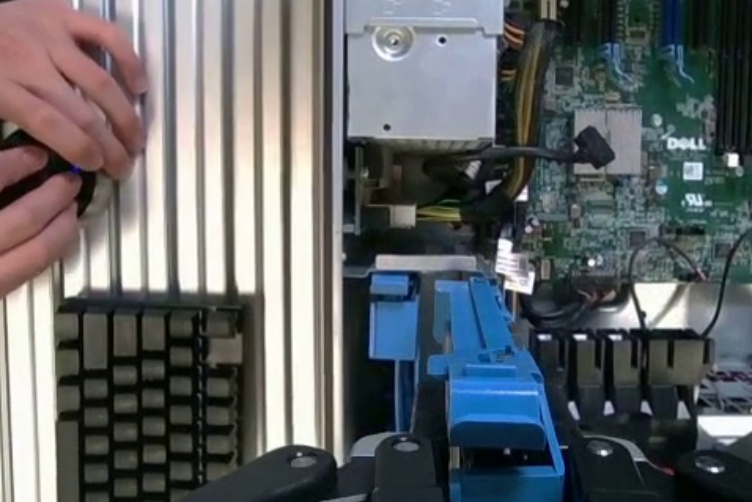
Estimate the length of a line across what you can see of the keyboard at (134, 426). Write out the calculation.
Actual size ≈ 11.8 cm
Endpoints: (58, 426), (238, 426)
Size in pixels = 238 - 58 = 180 px
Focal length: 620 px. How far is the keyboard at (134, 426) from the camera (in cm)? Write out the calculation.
Depth = focal length × actual size / size in pixels = 620 × 11.8 / 180 = 40.6 cm
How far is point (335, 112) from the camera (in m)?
0.259
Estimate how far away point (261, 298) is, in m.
0.435
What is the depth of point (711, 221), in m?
0.419
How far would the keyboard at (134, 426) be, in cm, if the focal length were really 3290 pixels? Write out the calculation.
Depth = focal length × actual size / size in pixels = 3290 × 11.8 / 180 = 215.7 cm
